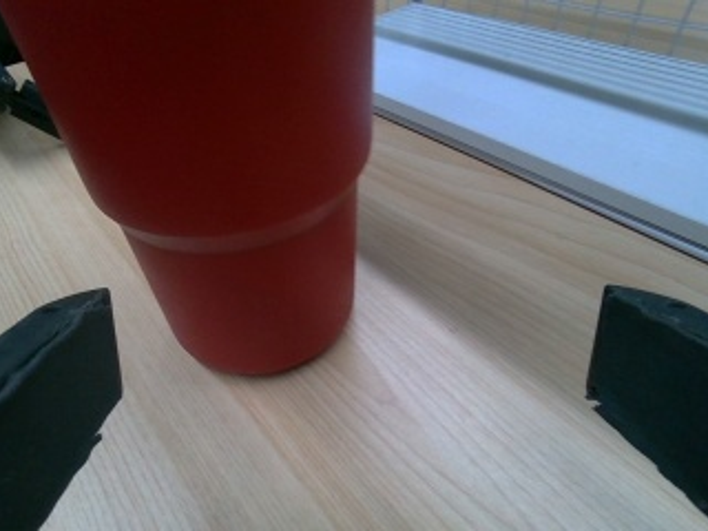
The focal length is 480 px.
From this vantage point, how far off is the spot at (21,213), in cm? Around 24.4 cm.
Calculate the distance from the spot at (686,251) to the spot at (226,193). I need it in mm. Around 189 mm.
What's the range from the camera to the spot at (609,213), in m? Around 0.222 m.
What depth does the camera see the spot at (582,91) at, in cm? Around 28.2 cm.
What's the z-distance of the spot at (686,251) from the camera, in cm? Around 20.5 cm.
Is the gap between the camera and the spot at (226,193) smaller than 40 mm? No.
